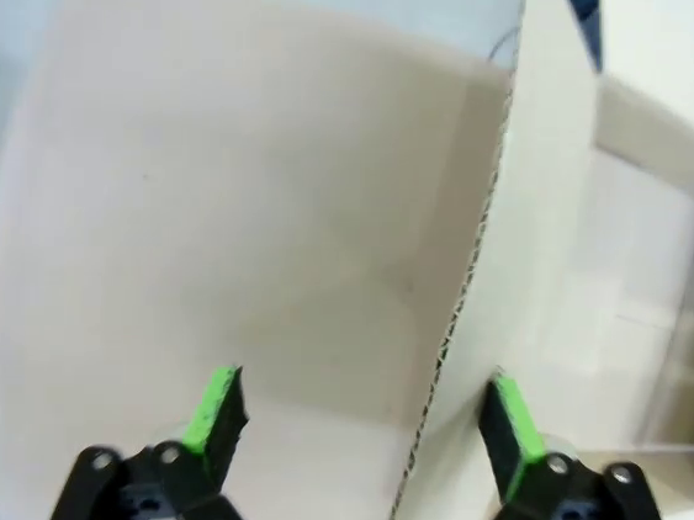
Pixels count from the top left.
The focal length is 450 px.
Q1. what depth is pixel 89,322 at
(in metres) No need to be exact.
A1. It's roughly 0.28 m from the lens.

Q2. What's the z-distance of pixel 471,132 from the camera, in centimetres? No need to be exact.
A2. 30 cm from the camera.

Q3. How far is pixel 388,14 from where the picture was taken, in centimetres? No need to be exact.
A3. It's roughly 29 cm from the lens.

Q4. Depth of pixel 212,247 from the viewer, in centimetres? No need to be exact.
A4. 29 cm, roughly.

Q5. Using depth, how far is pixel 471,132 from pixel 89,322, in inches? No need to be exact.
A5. I'd say 12 in.

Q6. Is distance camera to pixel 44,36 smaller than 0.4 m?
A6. Yes.

